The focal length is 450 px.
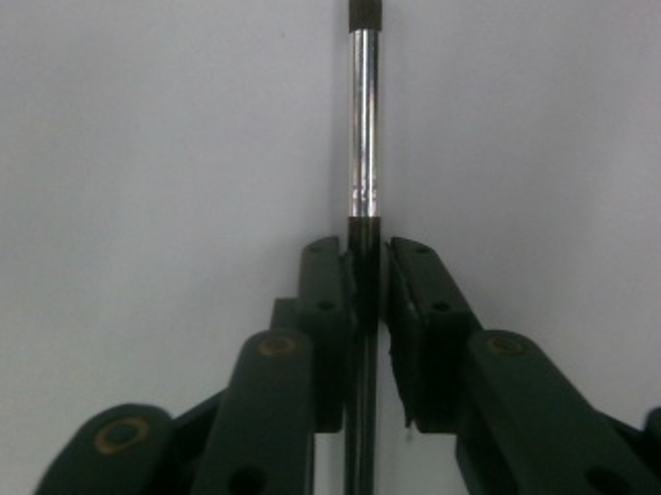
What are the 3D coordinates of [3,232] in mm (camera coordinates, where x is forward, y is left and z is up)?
(105, 78, 4)

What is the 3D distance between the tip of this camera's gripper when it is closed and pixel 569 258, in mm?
53

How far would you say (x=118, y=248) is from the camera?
4.22 inches

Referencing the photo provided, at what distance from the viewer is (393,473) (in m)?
0.12

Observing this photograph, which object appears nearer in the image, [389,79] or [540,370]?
[540,370]

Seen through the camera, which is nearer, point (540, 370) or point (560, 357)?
point (540, 370)

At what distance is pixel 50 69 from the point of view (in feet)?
0.33

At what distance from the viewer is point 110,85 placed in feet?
0.34

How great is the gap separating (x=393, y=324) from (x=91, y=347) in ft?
0.24

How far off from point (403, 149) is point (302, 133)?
0.03m

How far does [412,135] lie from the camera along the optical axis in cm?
10.9

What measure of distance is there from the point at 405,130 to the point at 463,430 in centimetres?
6.8

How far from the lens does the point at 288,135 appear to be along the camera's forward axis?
10.7 cm

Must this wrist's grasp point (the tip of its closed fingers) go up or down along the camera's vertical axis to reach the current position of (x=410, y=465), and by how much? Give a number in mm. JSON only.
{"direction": "down", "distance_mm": 49}

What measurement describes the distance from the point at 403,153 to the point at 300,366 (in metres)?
0.07

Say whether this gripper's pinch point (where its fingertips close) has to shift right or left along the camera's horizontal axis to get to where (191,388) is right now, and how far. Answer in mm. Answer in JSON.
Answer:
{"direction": "left", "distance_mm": 43}

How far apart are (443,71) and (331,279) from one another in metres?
0.06

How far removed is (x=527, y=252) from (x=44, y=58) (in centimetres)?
12.4

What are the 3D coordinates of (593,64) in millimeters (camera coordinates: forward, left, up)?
(110, -64, 45)

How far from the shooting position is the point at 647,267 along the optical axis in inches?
4.56

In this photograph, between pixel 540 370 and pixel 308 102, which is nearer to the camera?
pixel 540 370

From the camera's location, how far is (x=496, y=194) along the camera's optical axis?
0.11m

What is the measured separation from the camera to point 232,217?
10.8 cm

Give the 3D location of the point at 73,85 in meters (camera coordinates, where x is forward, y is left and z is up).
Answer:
(0.102, 0.060, 0.038)

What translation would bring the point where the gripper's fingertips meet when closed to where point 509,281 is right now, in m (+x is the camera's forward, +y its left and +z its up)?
(0.000, -0.038, -0.001)
